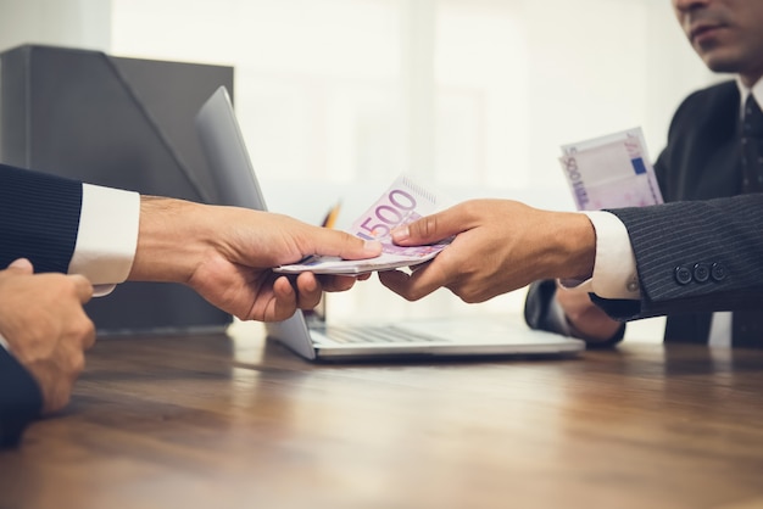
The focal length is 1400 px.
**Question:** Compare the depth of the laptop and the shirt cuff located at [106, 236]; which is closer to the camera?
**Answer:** The shirt cuff.

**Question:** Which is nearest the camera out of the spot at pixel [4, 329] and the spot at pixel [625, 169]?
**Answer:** The spot at pixel [4, 329].

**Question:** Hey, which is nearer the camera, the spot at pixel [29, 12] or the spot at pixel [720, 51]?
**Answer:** The spot at pixel [720, 51].

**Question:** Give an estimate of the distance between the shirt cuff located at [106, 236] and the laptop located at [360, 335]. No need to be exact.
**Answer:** 0.3 m.

